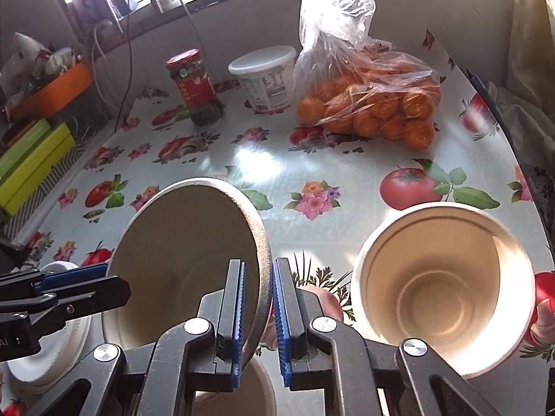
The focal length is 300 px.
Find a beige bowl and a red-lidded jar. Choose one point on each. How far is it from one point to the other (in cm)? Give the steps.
Beige bowl: at (444, 276), depth ≈ 19.2 cm
Red-lidded jar: at (186, 69), depth ≈ 46.7 cm
Difference across the image ≈ 38.6 cm
Depth difference = 46.7 − 19.2 = 27.5 cm
Distance = √(difference across the image² + depth difference²) = √(38.6² + 27.5²) = 47.4 cm
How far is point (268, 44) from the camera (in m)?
0.565
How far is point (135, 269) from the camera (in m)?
0.183
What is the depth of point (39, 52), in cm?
61.5
